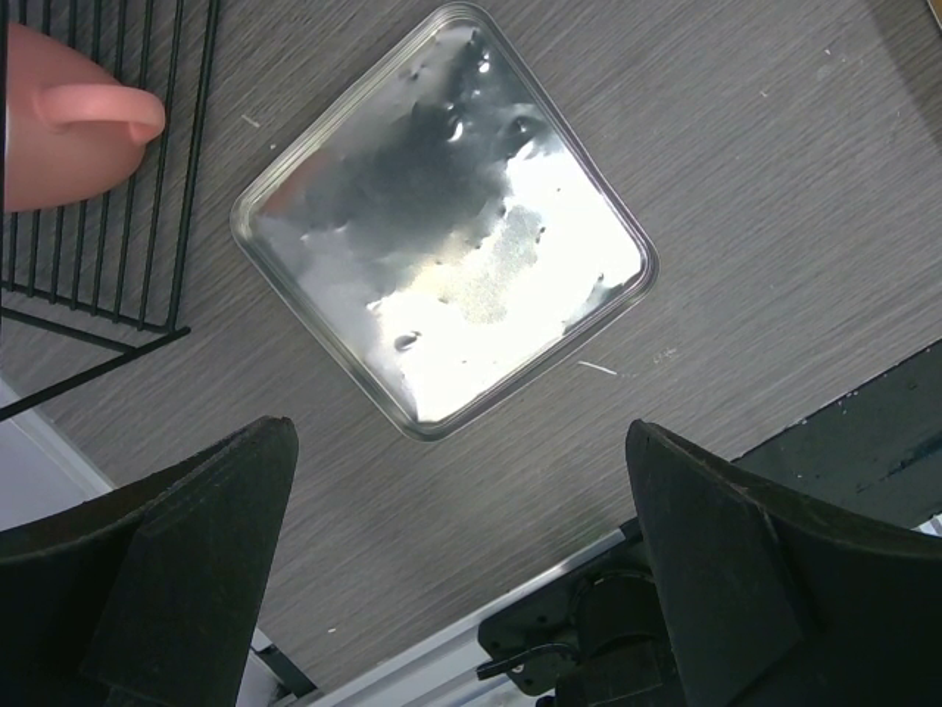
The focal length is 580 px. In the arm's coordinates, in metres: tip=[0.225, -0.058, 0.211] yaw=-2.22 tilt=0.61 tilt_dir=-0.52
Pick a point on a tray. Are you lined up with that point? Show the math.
Tray: pixel (439, 229)
Where the gripper would land if it went straight down: (494, 297)
Error right in the image ≈ -0.031 m
Error up in the image ≈ 0.039 m
Image right, in the arm's axes = (cos(yaw), sin(yaw)) = (cos(-2.22), sin(-2.22)) = (-0.605, -0.797)
Image up, in the arm's axes = (-sin(yaw), cos(yaw)) = (0.797, -0.605)
Move = error right · image right + error up · image up = -0.031 · (-0.605, -0.797) + 0.039 · (0.797, -0.605) = (0.050, 0.001) m
Goal = tip + move = (0.225, -0.058) + (0.050, 0.001) = (0.275, -0.057) m
Distance to move = √(0.050² + 0.001²) = 0.050 m
Lined up (within 0.02 m)? 0.050 ≥ 0.02, so no
